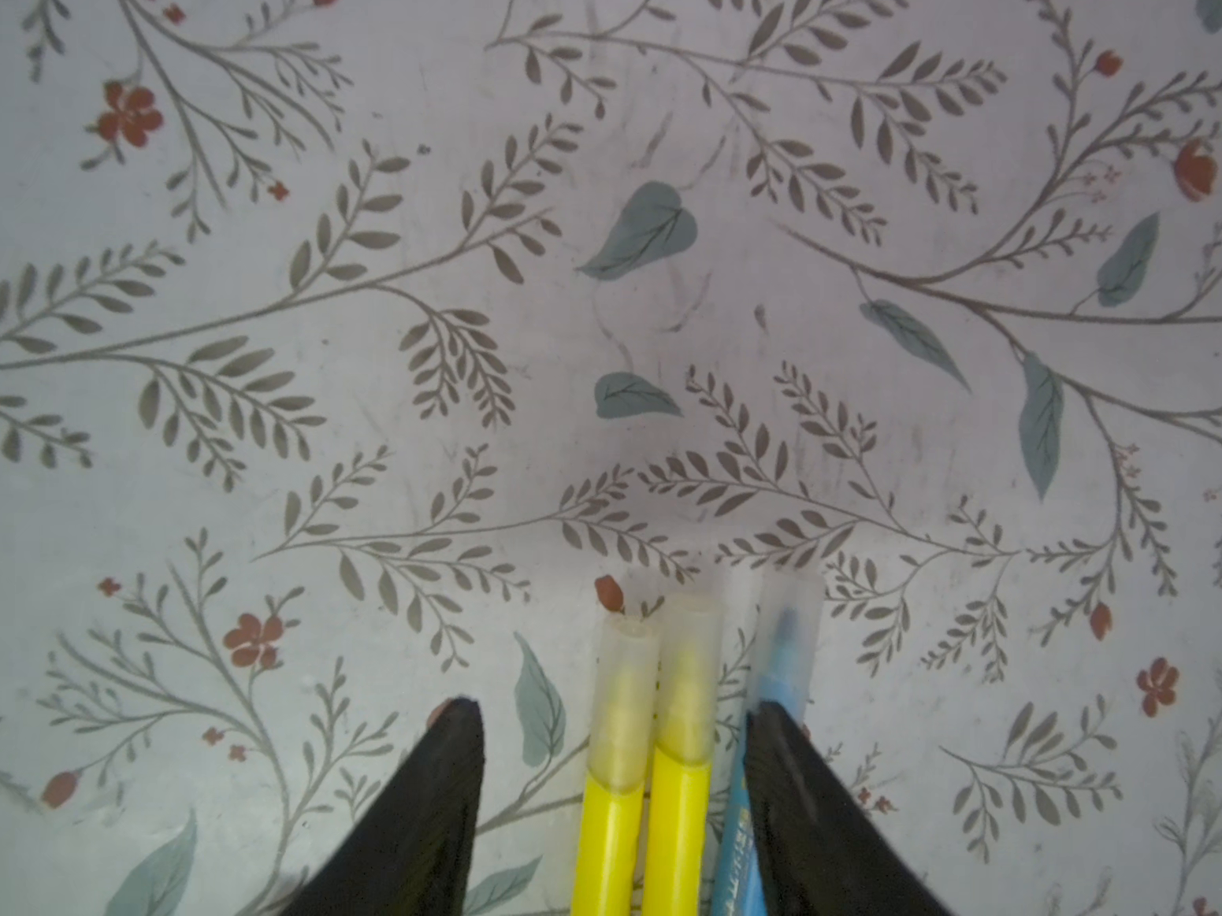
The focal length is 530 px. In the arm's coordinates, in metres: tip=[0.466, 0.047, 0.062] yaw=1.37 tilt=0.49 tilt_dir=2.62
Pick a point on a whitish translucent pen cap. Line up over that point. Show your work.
Whitish translucent pen cap: pixel (625, 690)
Spot straight below the gripper: (590, 641)
Error right in the picture: about 0.008 m
Error up in the picture: about -0.009 m
Picture right, in the arm's axes = (cos(yaw), sin(yaw)) = (cos(1.37), sin(1.37)) = (0.199, 0.980)
Picture up, in the arm's axes = (-sin(yaw), cos(yaw)) = (-0.980, 0.199)
Move = error right * picture right + error up * picture up = 0.008 * (0.199, 0.980) + (-0.009) * (-0.980, 0.199) = (0.010, 0.006) m
Goal = tip + move = (0.466, 0.047) + (0.010, 0.006) = (0.476, 0.053) m
Distance to move = sqrt(0.010^2 + 0.006^2) = 0.012 m
Already lined up (within 0.02 m)? 0.012 < 0.02, so yes
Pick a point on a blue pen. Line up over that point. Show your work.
Blue pen: pixel (736, 862)
Spot straight below the gripper: (590, 641)
Error right in the picture: about 0.039 m
Error up in the picture: about -0.055 m
Picture right, in the arm's axes = (cos(yaw), sin(yaw)) = (cos(1.37), sin(1.37)) = (0.199, 0.980)
Picture up, in the arm's axes = (-sin(yaw), cos(yaw)) = (-0.980, 0.199)
Move = error right * picture right + error up * picture up = 0.039 * (0.199, 0.980) + (-0.055) * (-0.980, 0.199) = (0.062, 0.027) m
Goal = tip + move = (0.466, 0.047) + (0.062, 0.027) = (0.528, 0.074) m
Distance to move = sqrt(0.062^2 + 0.027^2) = 0.068 m
Already lined up (within 0.02 m)? 0.068 >= 0.02, so no
